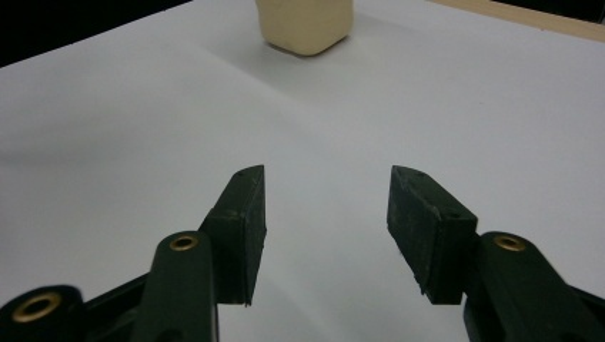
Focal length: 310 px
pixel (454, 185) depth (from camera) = 19.8cm
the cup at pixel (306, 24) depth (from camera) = 28.6cm
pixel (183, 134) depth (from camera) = 25.2cm
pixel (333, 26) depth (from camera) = 30.7cm
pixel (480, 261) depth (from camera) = 6.6cm
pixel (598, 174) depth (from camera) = 19.6cm
